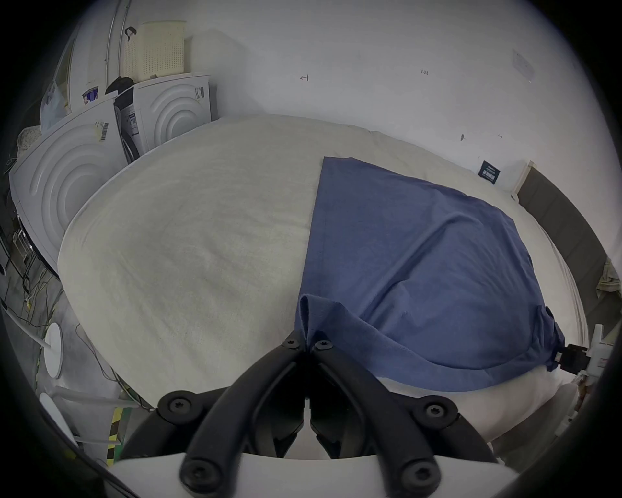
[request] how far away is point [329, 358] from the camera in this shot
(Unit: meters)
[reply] 0.075 m.
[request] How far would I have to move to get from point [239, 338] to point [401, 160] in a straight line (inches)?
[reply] 25.3 in.
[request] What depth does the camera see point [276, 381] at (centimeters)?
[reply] 6.0 cm.
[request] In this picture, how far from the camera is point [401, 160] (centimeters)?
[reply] 51.9 cm.
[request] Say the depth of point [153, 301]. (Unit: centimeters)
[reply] 15.3 cm.
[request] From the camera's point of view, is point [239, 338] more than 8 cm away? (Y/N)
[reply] Y.
